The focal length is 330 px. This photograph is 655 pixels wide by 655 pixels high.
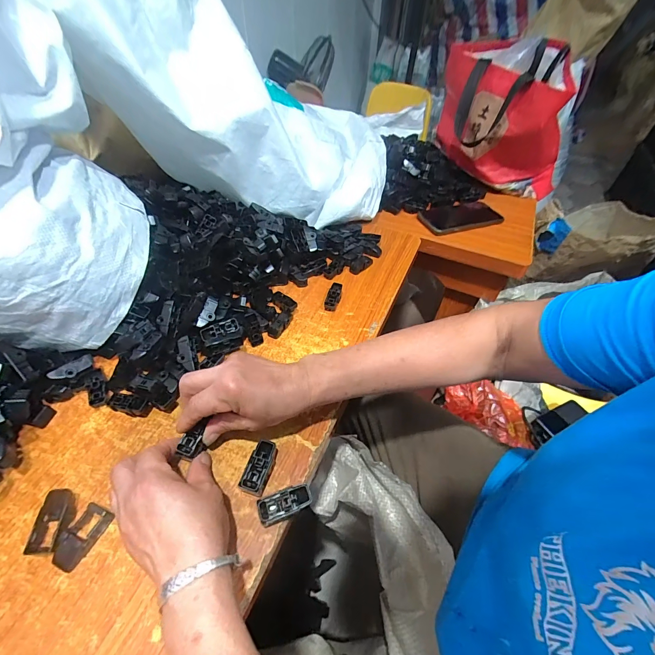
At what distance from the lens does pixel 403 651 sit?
34.4 centimetres

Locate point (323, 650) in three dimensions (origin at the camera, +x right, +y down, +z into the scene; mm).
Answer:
(-4, 413, 419)

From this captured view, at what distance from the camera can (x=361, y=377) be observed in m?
0.335

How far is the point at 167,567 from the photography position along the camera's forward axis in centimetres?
23.6

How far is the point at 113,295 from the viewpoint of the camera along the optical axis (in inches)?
14.84

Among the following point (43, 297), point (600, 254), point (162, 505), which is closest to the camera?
point (162, 505)

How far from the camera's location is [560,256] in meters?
0.769

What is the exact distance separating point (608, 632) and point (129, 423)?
17.04 inches

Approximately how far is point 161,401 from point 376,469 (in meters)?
0.288

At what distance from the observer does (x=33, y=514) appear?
308 millimetres

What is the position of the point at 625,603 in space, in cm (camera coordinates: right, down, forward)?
(17.5, 16.2, 19.2)

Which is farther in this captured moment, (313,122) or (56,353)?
(313,122)

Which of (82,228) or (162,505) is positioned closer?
(162,505)

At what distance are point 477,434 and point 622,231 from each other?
852 millimetres

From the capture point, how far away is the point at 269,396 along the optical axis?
0.311 meters

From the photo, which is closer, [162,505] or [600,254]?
[162,505]

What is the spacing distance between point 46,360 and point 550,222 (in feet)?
3.133

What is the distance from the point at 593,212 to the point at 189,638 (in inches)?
47.16

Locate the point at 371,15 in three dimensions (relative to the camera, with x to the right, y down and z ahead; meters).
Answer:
(0.246, -1.744, 1.829)

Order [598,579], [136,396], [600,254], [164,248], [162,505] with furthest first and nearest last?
[600,254]
[164,248]
[136,396]
[162,505]
[598,579]

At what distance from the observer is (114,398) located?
1.225ft

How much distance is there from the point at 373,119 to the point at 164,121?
0.775 m

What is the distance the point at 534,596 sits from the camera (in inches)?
9.08
